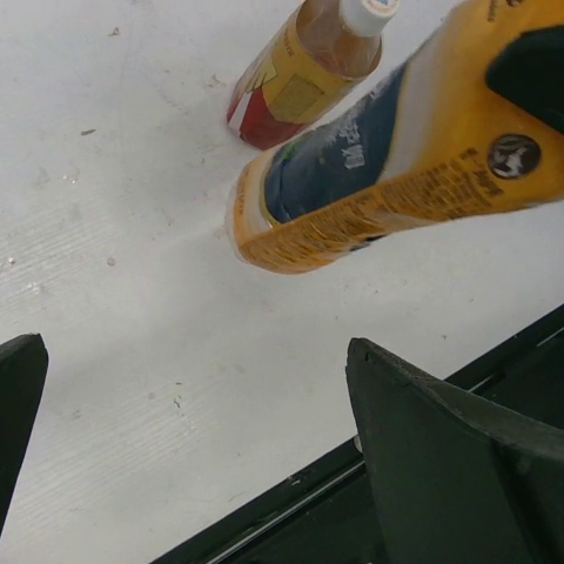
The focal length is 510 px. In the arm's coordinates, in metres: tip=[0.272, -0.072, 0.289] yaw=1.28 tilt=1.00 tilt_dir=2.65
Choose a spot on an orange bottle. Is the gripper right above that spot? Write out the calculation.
Orange bottle: at (320, 55)
Where the gripper would land: (108, 334)
Error right in the picture ≈ 0.117 m
Error up in the picture ≈ 0.180 m
Picture right, in the arm's axes = (cos(yaw), sin(yaw)) = (cos(1.28), sin(1.28)) = (0.287, 0.958)
Picture up, in the arm's axes = (-sin(yaw), cos(yaw)) = (-0.958, 0.287)
Move = error right × picture right + error up × picture up = 0.117 × (0.287, 0.958) + 0.180 × (-0.958, 0.287) = (-0.139, 0.164) m
New position = tip + move = (0.272, -0.072) + (-0.139, 0.164) = (0.133, 0.092) m
Length of the move = √((-0.139)² + 0.164²) = 0.215 m
Lined up (within 0.02 m)? 0.215 ≥ 0.02, so no
